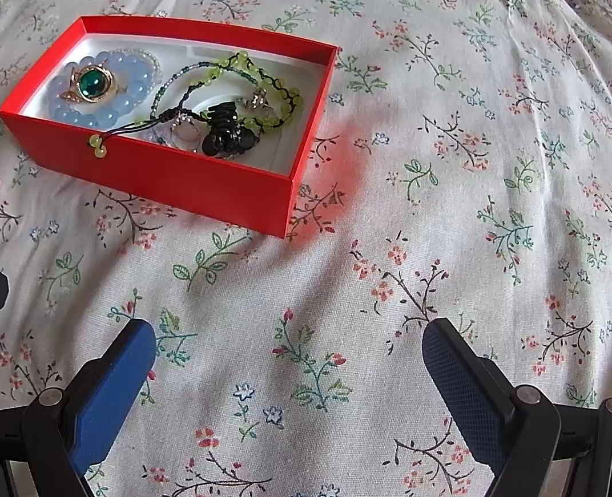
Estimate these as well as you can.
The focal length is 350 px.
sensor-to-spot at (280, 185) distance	138 millimetres.
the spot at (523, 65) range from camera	252 millimetres.
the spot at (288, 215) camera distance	162 millimetres.
